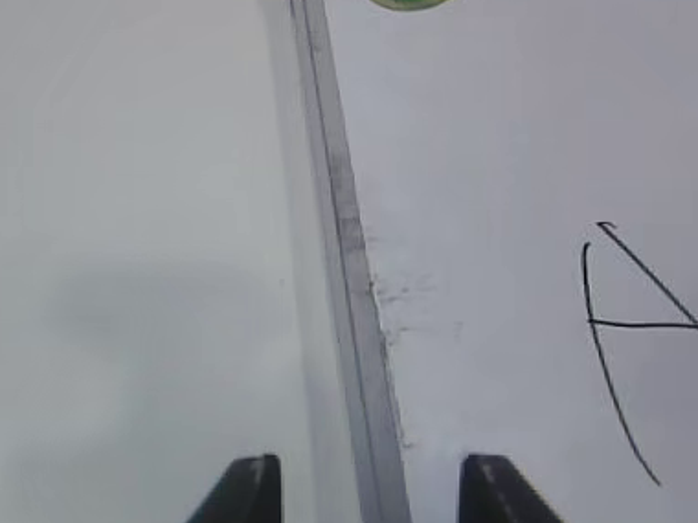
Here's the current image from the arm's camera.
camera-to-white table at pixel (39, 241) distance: 16.3 inches
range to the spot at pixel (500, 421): 13.5 inches
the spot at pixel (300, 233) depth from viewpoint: 16.0 inches
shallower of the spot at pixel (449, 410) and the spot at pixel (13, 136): the spot at pixel (449, 410)
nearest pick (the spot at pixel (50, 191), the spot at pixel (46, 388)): the spot at pixel (46, 388)
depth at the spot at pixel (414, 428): 13.5 inches
